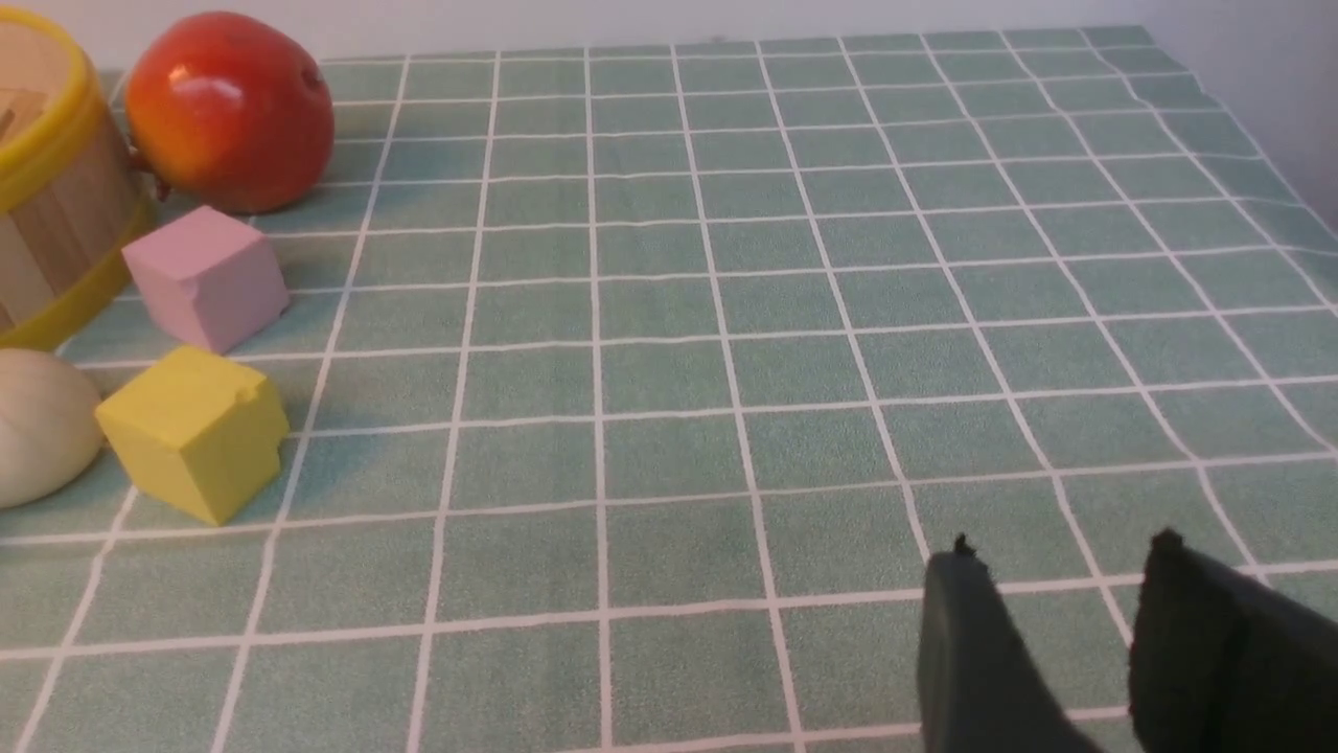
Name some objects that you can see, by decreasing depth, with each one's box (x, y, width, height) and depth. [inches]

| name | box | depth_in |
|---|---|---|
| yellow wooden cylinder | [0, 6, 156, 344] | 13.4 |
| pink cube | [123, 207, 167, 148] | 12.8 |
| white round object | [0, 349, 102, 160] | 11.1 |
| yellow cube | [95, 346, 195, 180] | 10.5 |

